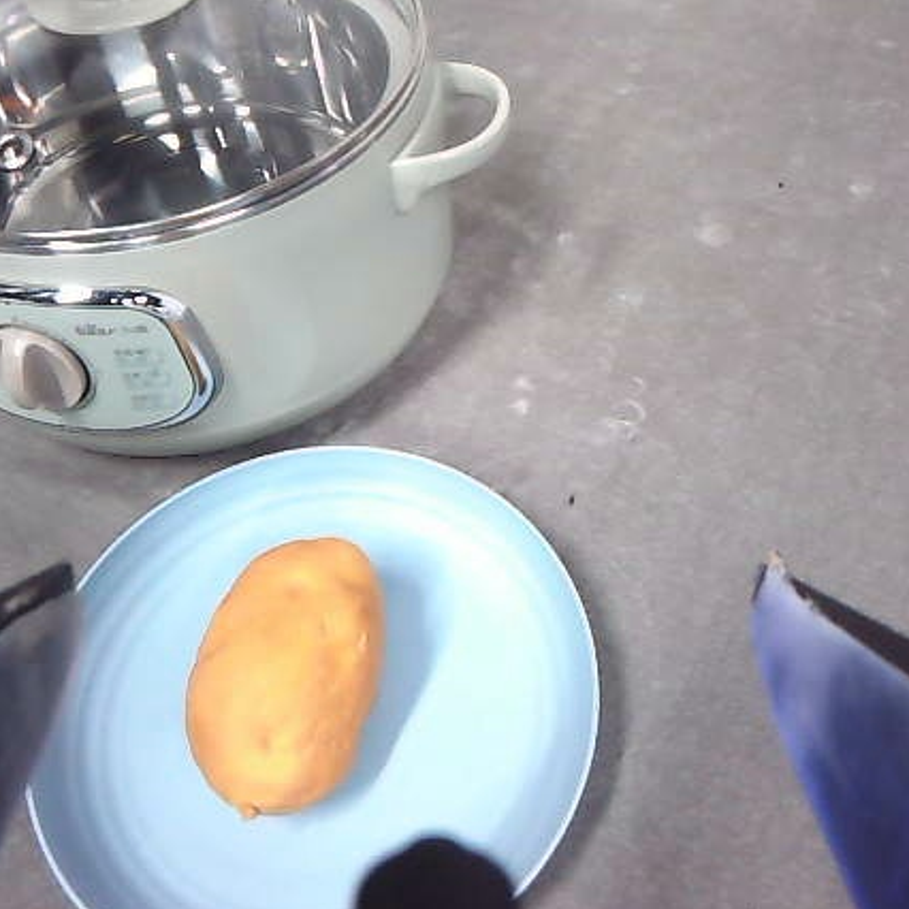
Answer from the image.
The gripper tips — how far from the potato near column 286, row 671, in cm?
18.5 cm

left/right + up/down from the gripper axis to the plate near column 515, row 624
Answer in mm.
37 mm right; 138 mm down

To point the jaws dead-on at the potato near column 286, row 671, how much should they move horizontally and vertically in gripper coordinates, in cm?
4.2 cm left; 11.6 cm down

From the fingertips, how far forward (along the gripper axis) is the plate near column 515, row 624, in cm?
19.6 cm

